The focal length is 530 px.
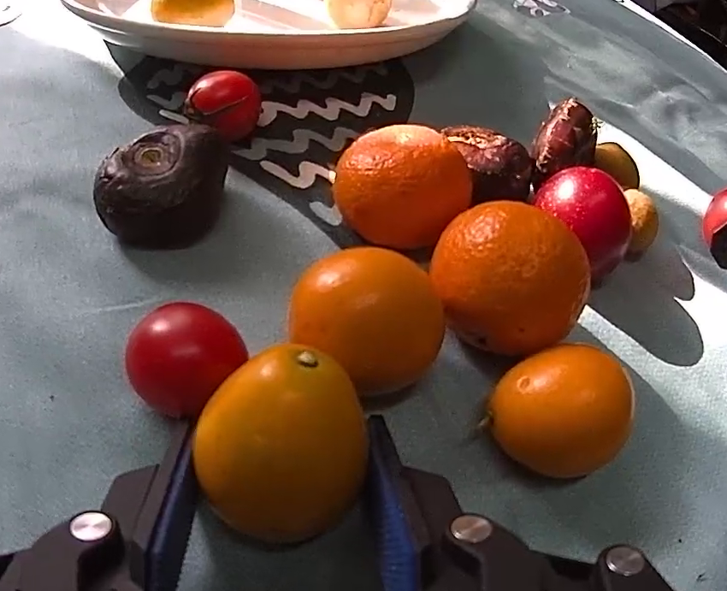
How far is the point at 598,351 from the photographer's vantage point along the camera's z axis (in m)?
0.125

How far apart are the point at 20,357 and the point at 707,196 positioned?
31.2 cm

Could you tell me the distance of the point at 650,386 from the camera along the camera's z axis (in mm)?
157

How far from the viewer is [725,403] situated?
0.155m

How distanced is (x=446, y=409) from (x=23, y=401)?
0.115 meters

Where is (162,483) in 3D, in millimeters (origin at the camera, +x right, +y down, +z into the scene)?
(-36, 35, 87)

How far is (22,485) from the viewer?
103 mm

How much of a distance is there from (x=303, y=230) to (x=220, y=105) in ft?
0.197

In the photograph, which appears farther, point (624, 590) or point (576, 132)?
point (576, 132)

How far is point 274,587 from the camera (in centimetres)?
10.3

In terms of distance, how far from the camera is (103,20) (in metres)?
0.194

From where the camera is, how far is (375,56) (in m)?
0.230

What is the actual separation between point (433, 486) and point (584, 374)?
50mm

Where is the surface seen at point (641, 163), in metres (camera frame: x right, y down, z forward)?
(0.145, -0.066, 0.238)

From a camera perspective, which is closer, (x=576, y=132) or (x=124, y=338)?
(x=124, y=338)

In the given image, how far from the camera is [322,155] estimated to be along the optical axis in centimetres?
20.4

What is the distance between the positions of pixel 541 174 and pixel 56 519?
193 mm

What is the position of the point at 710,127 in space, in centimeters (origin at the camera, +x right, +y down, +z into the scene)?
(23.7, -10.8, 28.3)

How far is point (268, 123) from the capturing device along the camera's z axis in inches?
8.35

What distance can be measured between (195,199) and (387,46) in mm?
124

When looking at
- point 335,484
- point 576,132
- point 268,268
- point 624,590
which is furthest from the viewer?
point 576,132

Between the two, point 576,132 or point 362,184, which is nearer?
point 362,184

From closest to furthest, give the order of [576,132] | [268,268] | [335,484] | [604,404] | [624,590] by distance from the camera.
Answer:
1. [624,590]
2. [335,484]
3. [604,404]
4. [268,268]
5. [576,132]
